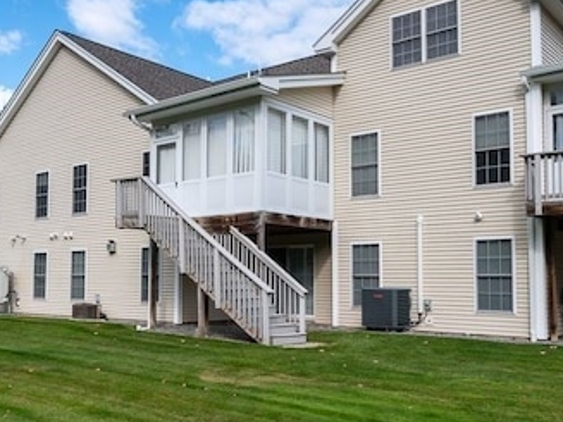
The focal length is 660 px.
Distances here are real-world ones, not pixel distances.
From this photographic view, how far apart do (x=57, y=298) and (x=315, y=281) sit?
8.67m

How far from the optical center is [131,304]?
18056mm

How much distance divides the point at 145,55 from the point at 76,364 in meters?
15.9

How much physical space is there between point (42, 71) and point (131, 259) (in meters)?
7.56

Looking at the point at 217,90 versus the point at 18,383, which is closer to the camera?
the point at 18,383

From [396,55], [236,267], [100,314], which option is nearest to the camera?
[236,267]

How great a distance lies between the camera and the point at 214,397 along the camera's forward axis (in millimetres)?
7354

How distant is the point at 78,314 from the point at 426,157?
34.5 ft

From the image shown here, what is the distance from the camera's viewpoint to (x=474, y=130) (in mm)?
14461

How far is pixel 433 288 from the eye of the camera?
14580 millimetres

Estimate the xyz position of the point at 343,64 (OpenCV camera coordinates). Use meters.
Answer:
(1.45, -3.51, 16.34)

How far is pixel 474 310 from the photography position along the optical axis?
46.1 feet

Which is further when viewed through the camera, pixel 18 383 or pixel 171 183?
pixel 171 183

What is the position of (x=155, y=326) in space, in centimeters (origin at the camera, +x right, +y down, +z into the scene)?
(-303, 278, 1550)

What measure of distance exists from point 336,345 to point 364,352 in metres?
0.99

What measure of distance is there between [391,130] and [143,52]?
12.6 meters

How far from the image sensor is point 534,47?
13838 mm

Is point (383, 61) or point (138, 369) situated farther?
point (383, 61)

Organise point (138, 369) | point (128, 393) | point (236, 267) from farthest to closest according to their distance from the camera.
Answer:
point (236, 267)
point (138, 369)
point (128, 393)

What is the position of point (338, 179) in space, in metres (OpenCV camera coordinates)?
(1.33, -0.73, 16.17)

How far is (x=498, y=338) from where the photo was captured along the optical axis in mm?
13406

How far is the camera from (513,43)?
46.3 feet

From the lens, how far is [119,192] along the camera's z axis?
15197 mm
